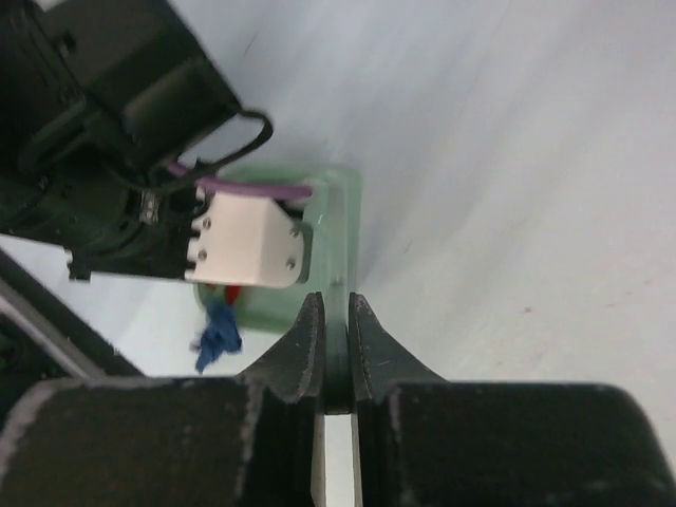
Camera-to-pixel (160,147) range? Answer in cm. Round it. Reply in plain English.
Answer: Somewhere near 18 centimetres.
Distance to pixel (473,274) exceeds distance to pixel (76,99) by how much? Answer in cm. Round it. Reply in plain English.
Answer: Looks like 17 centimetres.
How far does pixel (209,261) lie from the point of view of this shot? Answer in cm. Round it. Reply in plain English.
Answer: Somewhere near 25 centimetres.
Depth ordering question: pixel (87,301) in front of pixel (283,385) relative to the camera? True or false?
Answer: False
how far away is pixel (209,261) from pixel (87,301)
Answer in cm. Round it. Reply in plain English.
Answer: Straight line: 24 centimetres.
